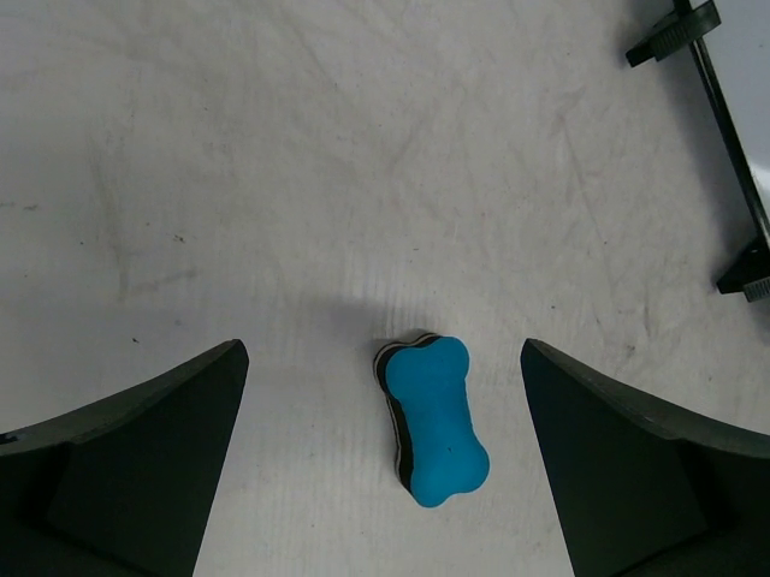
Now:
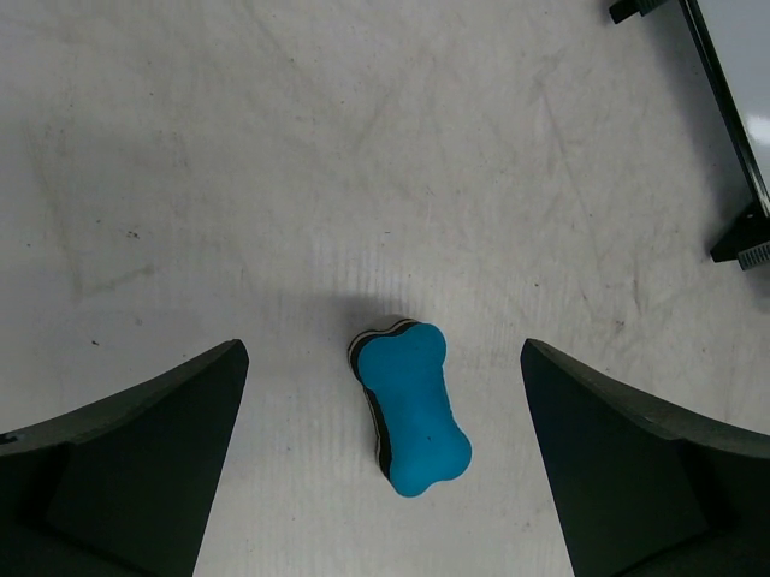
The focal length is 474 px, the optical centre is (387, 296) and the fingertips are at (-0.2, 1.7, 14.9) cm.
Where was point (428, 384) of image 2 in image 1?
[450, 396]
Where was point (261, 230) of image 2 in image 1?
[299, 240]
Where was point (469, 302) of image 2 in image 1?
[490, 320]
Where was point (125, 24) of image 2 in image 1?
[186, 44]
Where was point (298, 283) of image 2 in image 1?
[330, 293]
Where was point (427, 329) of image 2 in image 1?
[452, 343]
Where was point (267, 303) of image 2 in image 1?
[300, 311]
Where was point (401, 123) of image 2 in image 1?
[433, 147]
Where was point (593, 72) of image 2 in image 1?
[610, 110]
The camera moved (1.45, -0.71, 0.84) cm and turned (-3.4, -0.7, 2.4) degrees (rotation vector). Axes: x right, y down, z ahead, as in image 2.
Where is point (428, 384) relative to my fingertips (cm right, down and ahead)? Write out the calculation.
Same point in image 1: (450, 396)
Lens distortion: small
Without the rotation = (450, 396) rotated by (3.4, 0.7, -2.4) degrees = (459, 364)
Disparity in x = 459 - 428 = 31 px
Pixels from centre = 459 - 387 = 72 px
Depth = (focal length × move right - pixels from centre × move ahead) / disparity = (474 × 1.45 - 72 × 0.84) / 31 = (687.3 - 60.48) / 31 = 626.82 / 31 = 20.2 cm
Right of the camera = (x - centre x) × depth / focal length = (428 - 387) × 20.2 / 474 = 1.7 cm
Down from the camera = (y - centre y) × depth / focal length = (384 - 296) × 20.2 / 474 = 3.8 cm
Offset = (right, down, depth) - fingertips = (1.7, 3.8, 20.2) - (-0.2, 1.7, 14.9) = (1.9, 2.1, 5.3) cm
Is that point where the fingertips would close? no
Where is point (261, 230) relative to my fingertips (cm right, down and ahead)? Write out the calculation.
Same point in image 1: (299, 240)
Lens distortion: small
Without the rotation = (299, 240) rotated by (3.4, 0.7, -2.4) degrees = (301, 215)
Disparity in x = 301 - 261 = 40 px
Pixels from centre = 301 - 387 = -86 px
Depth = (focal length × move right - pixels from centre × move ahead) / disparity = (474 × 1.45 - (-86) × 0.84) / 40 = (687.3 - (-72.24)) / 40 = 759.54 / 40 = 19.0 cm
Right of the camera = (x - centre x) × depth / focal length = (261 - 387) × 19.0 / 474 = -5.1 cm
Down from the camera = (y - centre y) × depth / focal length = (230 - 296) × 19.0 / 474 = -2.6 cm
Offset = (right, down, depth) - fingertips = (-5.1, -2.6, 19.0) - (-0.2, 1.7, 14.9) = (-4.9, -4.3, 4.1) cm
Is that point where the fingertips would close? no
